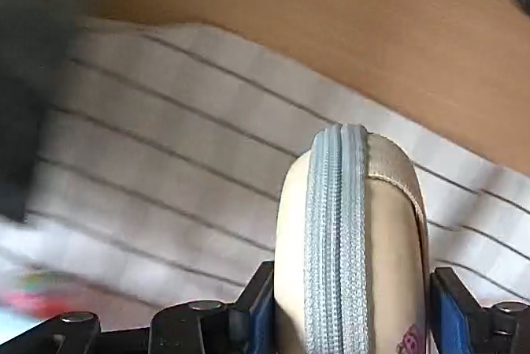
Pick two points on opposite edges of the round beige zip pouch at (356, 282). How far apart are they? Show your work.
True size ≈ 3.3 cm
Edge pixels: (273, 281), (427, 284)
Size in the image = √((427 − 273)² + (284 − 281)²) = 154 px
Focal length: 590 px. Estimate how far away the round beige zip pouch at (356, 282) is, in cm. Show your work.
Depth = focal length × true size ÷ size in the image = 590 × 3.3 ÷ 154 = 12.6 cm
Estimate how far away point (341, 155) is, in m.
0.14
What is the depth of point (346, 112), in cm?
43.6
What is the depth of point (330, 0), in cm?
39.2
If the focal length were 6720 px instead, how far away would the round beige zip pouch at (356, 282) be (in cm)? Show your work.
Depth = focal length × true size ÷ size in the image = 6720 × 3.3 ÷ 154 = 144.0 cm
